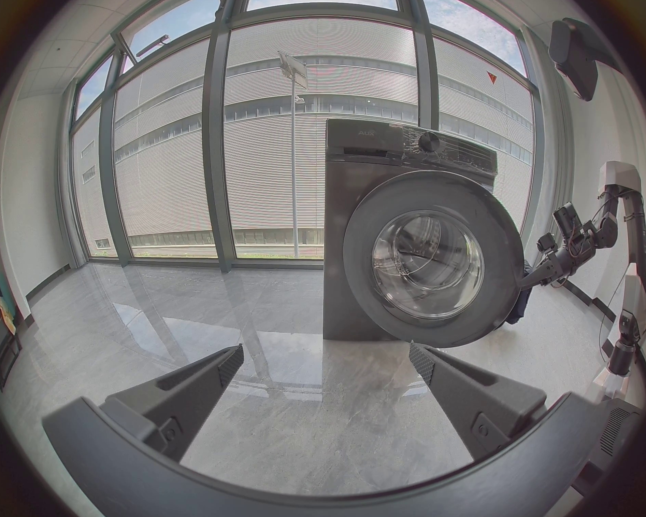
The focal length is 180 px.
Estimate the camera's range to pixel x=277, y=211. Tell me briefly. Depth: 128.5 cm.
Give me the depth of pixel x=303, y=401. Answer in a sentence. That's 51.0 cm.
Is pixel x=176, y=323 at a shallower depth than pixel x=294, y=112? Yes
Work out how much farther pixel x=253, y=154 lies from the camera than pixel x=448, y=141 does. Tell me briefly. by 69.9 cm
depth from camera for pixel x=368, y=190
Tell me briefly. Around 48.4 cm.
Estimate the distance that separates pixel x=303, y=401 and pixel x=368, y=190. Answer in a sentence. The distance is about 71.9 cm.
